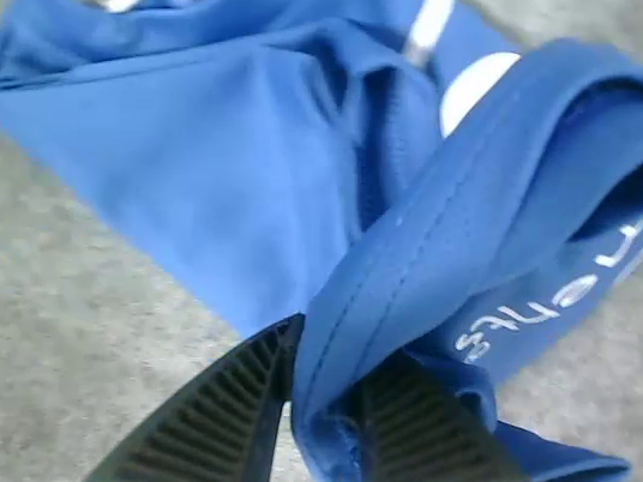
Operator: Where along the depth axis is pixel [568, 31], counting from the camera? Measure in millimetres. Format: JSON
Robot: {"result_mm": 159}
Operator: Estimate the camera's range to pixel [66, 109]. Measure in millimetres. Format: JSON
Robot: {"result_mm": 168}
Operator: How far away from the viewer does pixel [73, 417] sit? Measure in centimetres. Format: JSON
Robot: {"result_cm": 22.8}
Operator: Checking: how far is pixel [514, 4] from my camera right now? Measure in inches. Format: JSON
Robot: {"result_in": 6.2}
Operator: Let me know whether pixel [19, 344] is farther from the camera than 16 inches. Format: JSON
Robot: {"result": false}
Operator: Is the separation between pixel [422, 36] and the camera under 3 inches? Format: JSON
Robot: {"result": false}
